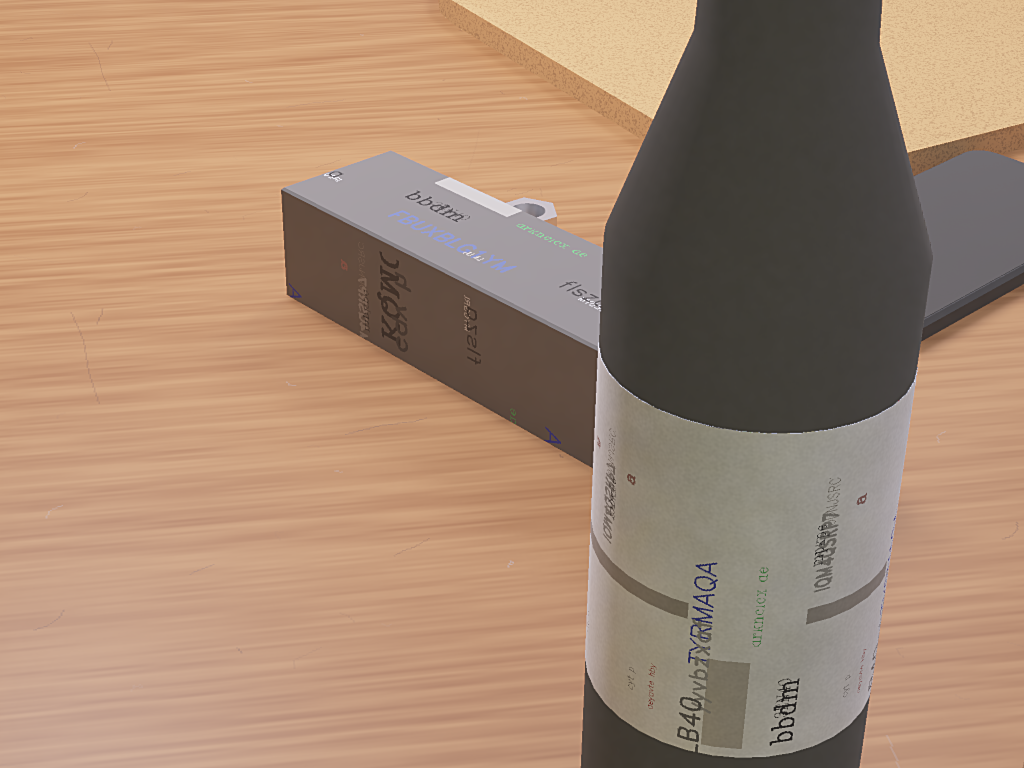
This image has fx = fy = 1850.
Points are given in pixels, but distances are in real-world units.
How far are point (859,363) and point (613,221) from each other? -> Roughly 5.1 cm
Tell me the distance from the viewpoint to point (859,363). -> Roughly 32.1 cm
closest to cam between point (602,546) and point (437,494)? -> Point (602,546)
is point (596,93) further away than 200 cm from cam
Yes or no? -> No
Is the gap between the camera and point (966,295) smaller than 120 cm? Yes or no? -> Yes
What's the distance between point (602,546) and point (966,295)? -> Roughly 28.1 cm
